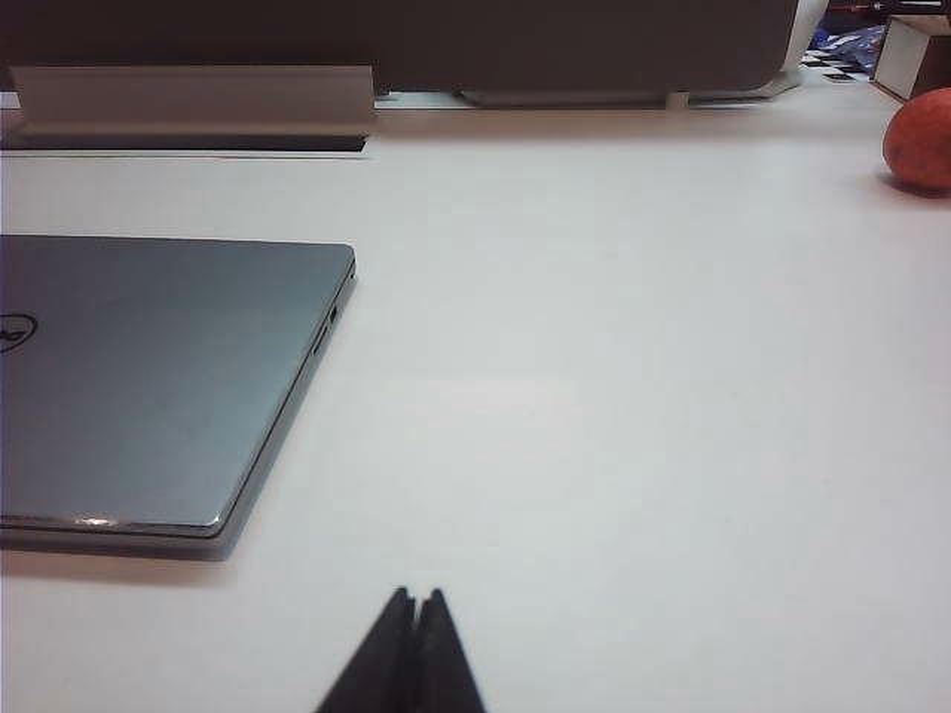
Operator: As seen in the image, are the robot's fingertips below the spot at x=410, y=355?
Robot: Yep.
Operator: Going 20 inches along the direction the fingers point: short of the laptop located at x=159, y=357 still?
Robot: Nope
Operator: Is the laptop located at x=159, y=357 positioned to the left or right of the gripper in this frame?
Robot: Hmm, left.
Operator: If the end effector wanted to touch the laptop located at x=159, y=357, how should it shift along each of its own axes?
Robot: Shift 6.1 inches to the left, 3.6 inches down and 8.5 inches forward.
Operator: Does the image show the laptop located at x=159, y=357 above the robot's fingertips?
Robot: Yep.
